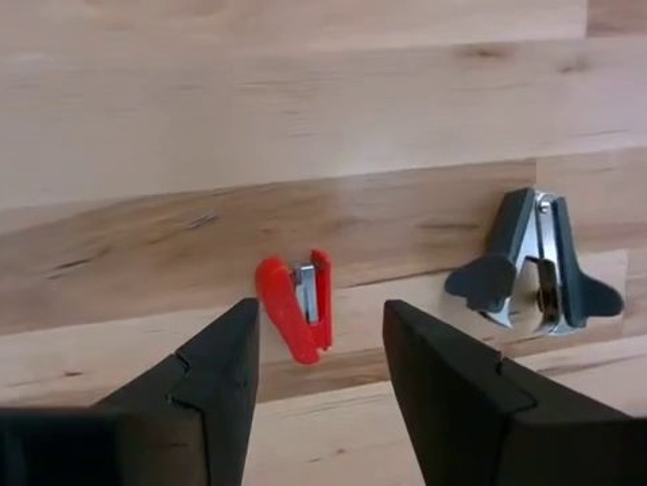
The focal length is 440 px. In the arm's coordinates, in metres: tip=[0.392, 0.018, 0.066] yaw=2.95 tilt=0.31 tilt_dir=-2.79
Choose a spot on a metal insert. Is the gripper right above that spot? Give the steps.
Metal insert: at (306, 285)
Spot straight below the gripper: (273, 275)
Gap right in the image ≈ 0.013 m
Gap up in the image ≈ -0.005 m
Image right, in the arm's axes = (cos(yaw), sin(yaw)) = (cos(2.95), sin(2.95)) = (-0.982, 0.190)
Image up, in the arm's axes = (-sin(yaw), cos(yaw)) = (-0.190, -0.982)
Move = gap right × image right + gap up × image up = 0.013 × (-0.982, 0.190) + (-0.005) × (-0.190, -0.982) = (-0.012, 0.007) m
Goal = tip + move = (0.392, 0.018) + (-0.012, 0.007) = (0.380, 0.025) m
Length of the move = √((-0.012)² + 0.007²) = 0.014 m
Lined up (within 0.02 m)? 0.014 < 0.02, so yes
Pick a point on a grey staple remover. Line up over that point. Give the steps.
Grey staple remover: at (508, 236)
Spot straight below the gripper: (273, 275)
Gap right in the image ≈ 0.088 m
Gap up in the image ≈ 0.012 m
Image right, in the arm's axes = (cos(yaw), sin(yaw)) = (cos(2.95), sin(2.95)) = (-0.982, 0.190)
Image up, in the arm's axes = (-sin(yaw), cos(yaw)) = (-0.190, -0.982)
Move = gap right × image right + gap up × image up = 0.088 × (-0.982, 0.190) + 0.012 × (-0.190, -0.982) = (-0.089, 0.005) m
Goal = tip + move = (0.392, 0.018) + (-0.089, 0.005) = (0.303, 0.023) m
Length of the move = √((-0.089)² + 0.005²) = 0.089 m
Lined up already (within 0.02 m)? 0.089 ≥ 0.02, so no
